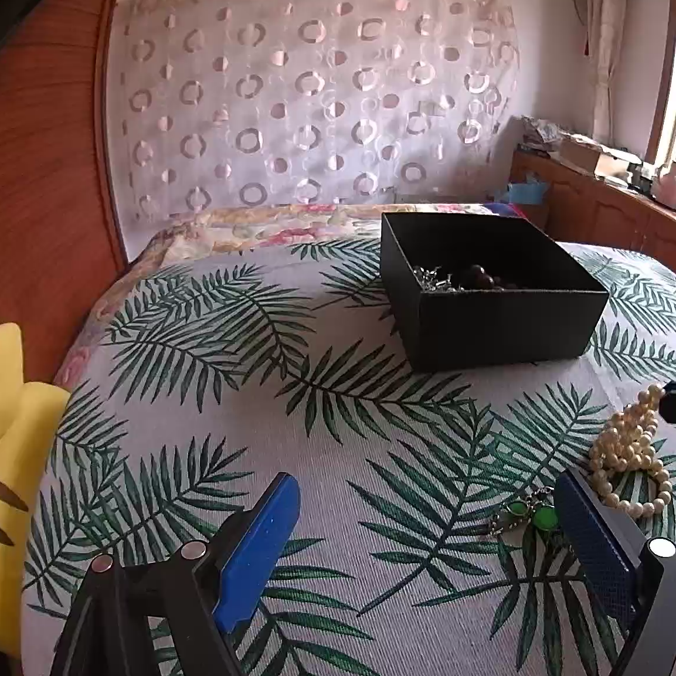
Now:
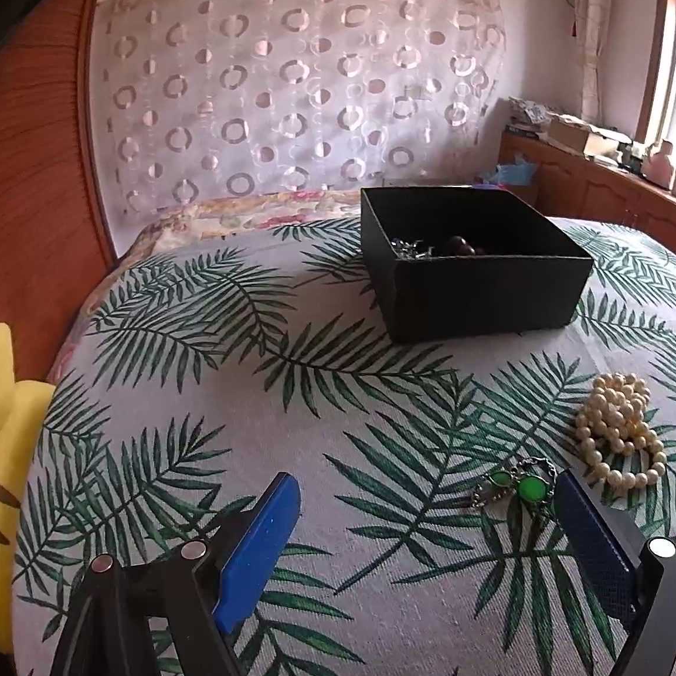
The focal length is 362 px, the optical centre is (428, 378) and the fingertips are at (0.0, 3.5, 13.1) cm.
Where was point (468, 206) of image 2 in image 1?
[486, 233]
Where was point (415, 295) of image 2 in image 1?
[438, 326]
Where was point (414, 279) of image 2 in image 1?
[437, 311]
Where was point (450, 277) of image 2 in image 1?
[472, 309]
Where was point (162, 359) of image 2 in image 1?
[181, 376]
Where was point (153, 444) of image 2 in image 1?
[173, 462]
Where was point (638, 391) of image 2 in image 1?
[647, 422]
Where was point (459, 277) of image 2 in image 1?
[480, 310]
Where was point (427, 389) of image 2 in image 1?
[447, 418]
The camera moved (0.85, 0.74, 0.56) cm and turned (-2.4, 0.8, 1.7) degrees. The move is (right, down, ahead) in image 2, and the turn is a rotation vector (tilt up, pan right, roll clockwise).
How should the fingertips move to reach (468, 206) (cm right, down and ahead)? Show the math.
Match in image 1: (486, 233)
Lens distortion: too large to triangulate
Depth by eye ≈ 27.7 cm
Right of the camera ≈ 3.4 cm
Down from the camera ≈ -14.4 cm
From the fingertips = (right, down, depth) - fingertips = (3.4, -14.4, 27.7) - (0.0, 3.5, 13.1) = (3.4, -17.9, 14.6) cm
Would closing now pinch that exact spot? no
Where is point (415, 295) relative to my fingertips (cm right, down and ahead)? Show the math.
Match in image 1: (438, 326)
Lens distortion: small
With the camera's turn undone = (438, 326) rotated by (2.4, -0.8, -1.7) degrees = (431, 310)
Disparity in x = 431 - 415 = 16 px
Pixels from centre = 431 - 428 = 3 px
Depth = (focal length * move right - pixels from centre * move ahead) / disparity = (362 * 0.85 - 3 * 0.56) / 16 = (307.7 - 1.68) / 16 = 306.02 / 16 = 19.1 cm
Right of the camera = (x - centre x) * depth / focal length = (415 - 428) * 19.1 / 362 = -0.7 cm
Down from the camera = (y - centre y) * depth / focal length = (295 - 378) * 19.1 / 362 = -4.4 cm
From the fingertips = (right, down, depth) - fingertips = (-0.7, -4.4, 19.1) - (0.0, 3.5, 13.1) = (-0.7, -7.9, 6.0) cm
Would closing now pinch that exact spot? no
